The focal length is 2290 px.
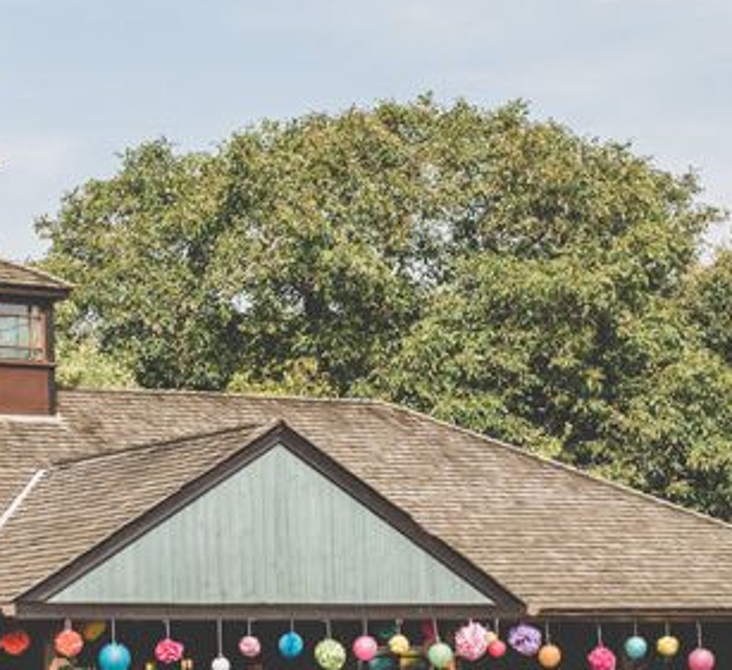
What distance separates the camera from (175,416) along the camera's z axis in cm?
2758

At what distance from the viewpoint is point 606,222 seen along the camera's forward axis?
4541cm

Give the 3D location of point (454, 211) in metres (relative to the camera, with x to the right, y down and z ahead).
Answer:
(1.77, -2.49, 46.80)

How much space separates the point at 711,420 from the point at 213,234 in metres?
10.6

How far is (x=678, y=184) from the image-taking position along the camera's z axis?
169ft

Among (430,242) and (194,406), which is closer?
(194,406)

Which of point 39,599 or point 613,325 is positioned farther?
point 613,325

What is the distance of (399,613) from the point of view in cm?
2062

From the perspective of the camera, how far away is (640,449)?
42.4 metres

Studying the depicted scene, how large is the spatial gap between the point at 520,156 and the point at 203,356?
7.44 metres

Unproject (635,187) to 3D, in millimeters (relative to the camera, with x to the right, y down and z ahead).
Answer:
(5230, -2856, 45366)

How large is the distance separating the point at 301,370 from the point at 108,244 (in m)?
8.95

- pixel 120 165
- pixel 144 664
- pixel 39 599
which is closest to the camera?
pixel 39 599

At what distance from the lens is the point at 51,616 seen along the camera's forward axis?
1886 centimetres

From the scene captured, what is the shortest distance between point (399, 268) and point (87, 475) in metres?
24.8

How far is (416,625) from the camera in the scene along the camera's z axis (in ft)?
70.9

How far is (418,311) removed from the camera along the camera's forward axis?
145 ft

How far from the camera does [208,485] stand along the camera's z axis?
19897mm

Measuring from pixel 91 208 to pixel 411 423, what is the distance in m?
24.8

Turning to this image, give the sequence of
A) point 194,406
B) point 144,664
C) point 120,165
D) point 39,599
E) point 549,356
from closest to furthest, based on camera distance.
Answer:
point 39,599, point 144,664, point 194,406, point 549,356, point 120,165

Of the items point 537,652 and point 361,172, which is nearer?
point 537,652

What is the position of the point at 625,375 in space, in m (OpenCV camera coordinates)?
(4.77, 0.76, 42.52)

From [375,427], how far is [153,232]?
66.0ft
